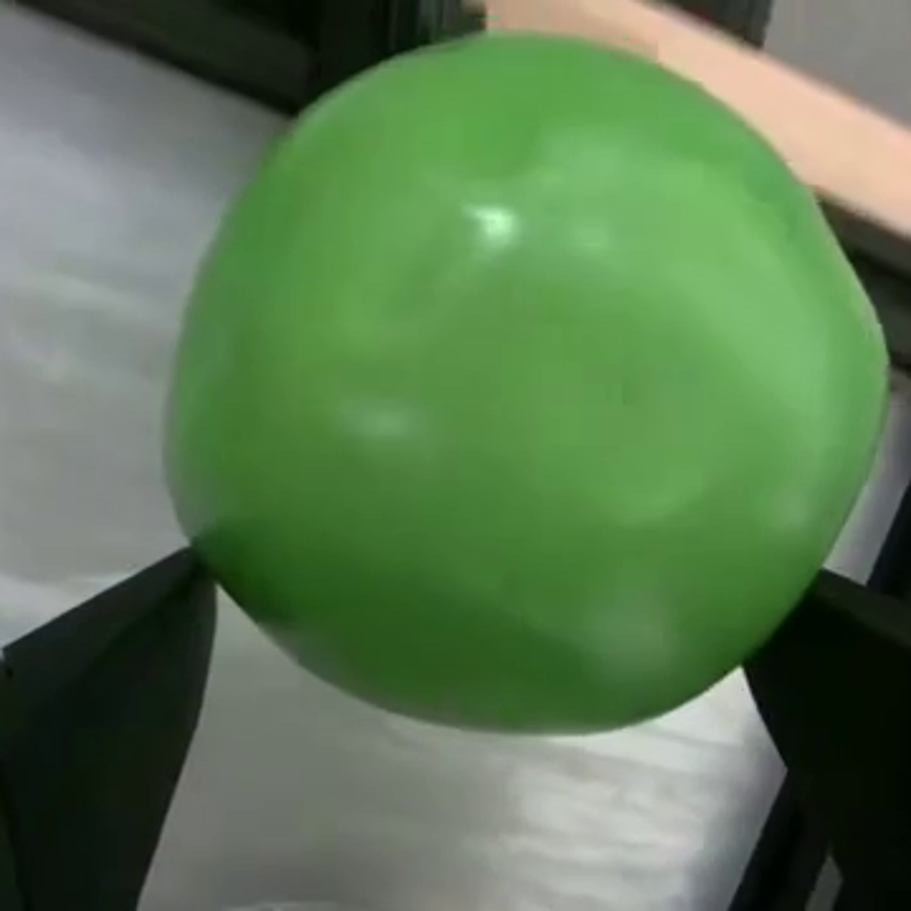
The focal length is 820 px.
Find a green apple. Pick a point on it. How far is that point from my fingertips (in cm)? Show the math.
Where the fingertips would meet: pixel (496, 592), depth ≈ 10.9 cm
Green apple: pixel (525, 380), depth ≈ 7.3 cm
Ahead = object depth - fingertip depth = 7.3 - 10.9 = -3.6 cm
Right of the fingertips ≈ -0.1 cm
Down from the fingertips ≈ -2.5 cm
Total distance = √(ahead² + right² + down²) = √((-3.6)² + (-0.1)² + (-2.5)²) = 4.4 cm
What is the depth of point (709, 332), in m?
0.073
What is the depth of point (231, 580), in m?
0.090
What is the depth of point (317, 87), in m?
0.138
